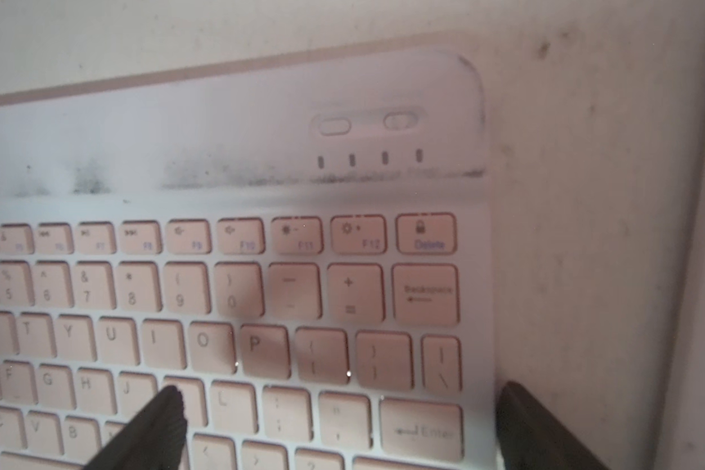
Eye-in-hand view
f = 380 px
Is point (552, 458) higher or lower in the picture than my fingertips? lower
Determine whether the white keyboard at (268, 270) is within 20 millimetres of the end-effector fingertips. no
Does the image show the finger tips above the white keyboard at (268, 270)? no
